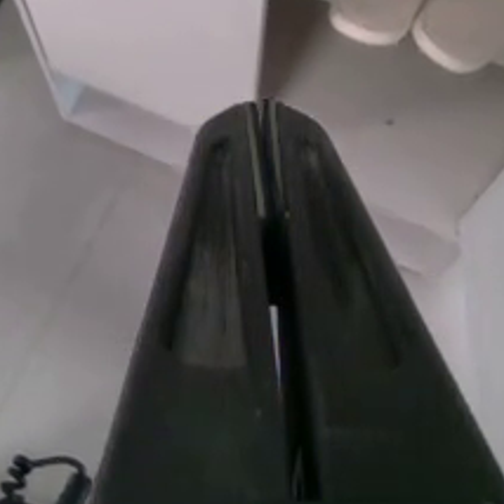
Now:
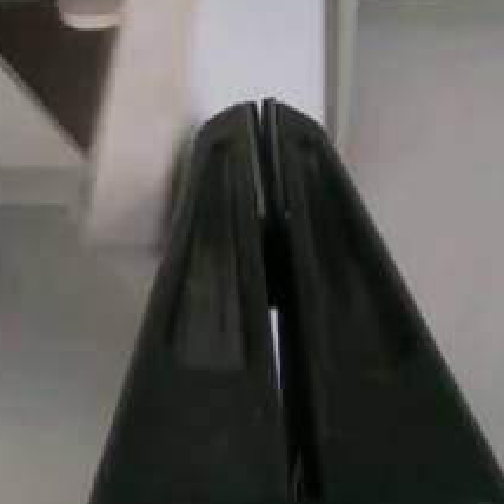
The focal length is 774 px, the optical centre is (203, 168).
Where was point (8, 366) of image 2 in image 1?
[88, 291]
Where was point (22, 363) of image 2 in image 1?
[102, 294]
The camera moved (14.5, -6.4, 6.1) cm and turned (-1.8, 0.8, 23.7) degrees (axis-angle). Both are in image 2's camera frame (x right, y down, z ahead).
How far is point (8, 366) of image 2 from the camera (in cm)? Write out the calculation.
Match in image 1: (88, 291)
Lens distortion: small
With the camera's turn undone = (88, 291) rotated by (1.8, -0.8, -23.7) degrees = (132, 305)
Disparity in x = 132 - 8 = 124 px
Pixels from centre = 132 - 203 = -71 px
Depth = (focal length * move right - pixels from centre * move ahead) / disparity = (774 * 14.5 - (-71) * 6.1) / 124 = (11223 - (-433.1)) / 124 = 11656.1 / 124 = 94.0 cm
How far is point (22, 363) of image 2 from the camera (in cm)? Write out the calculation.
Match in image 1: (102, 294)
Lens distortion: small
With the camera's turn undone = (102, 294) rotated by (1.8, -0.8, -23.7) degrees = (146, 302)
Disparity in x = 146 - 22 = 124 px
Pixels from centre = 146 - 203 = -57 px
Depth = (focal length * move right - pixels from centre * move ahead) / disparity = (774 * 14.5 - (-57) * 6.1) / 124 = (11223 - (-347.7)) / 124 = 11570.7 / 124 = 93.3 cm
